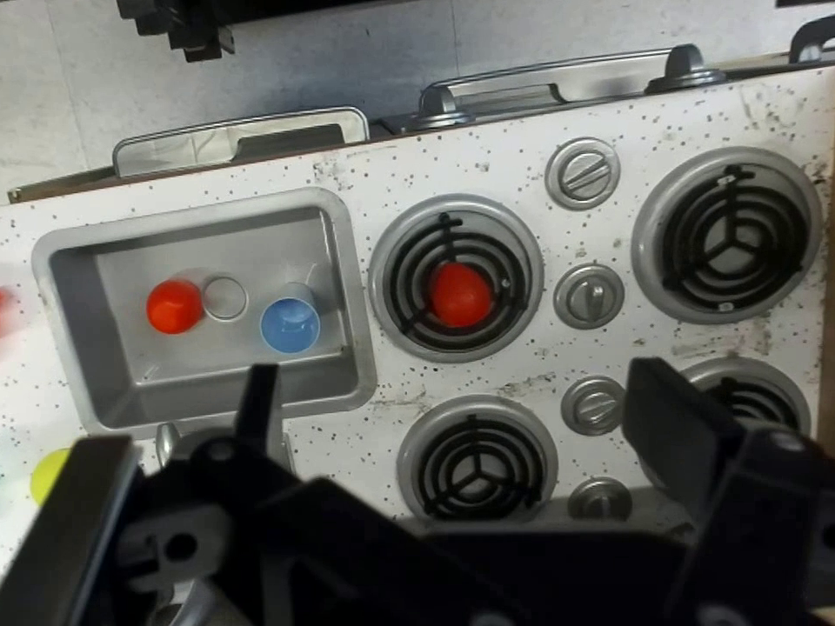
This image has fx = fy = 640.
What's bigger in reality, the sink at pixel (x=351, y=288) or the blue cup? The sink
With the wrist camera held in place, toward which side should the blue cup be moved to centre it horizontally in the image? Right
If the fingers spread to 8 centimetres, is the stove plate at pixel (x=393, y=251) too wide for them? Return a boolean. True
